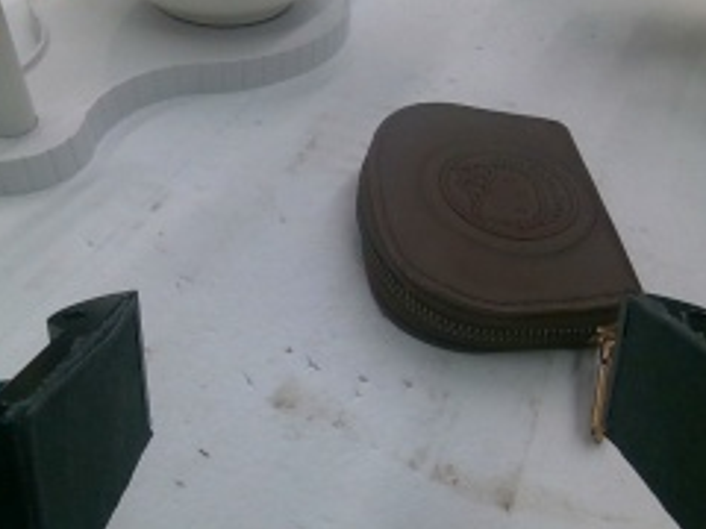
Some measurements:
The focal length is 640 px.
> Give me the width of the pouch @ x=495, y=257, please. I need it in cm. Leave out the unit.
8.6
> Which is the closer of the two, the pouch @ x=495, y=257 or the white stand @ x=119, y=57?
pouch
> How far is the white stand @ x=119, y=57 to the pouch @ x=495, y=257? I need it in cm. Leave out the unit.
19.5
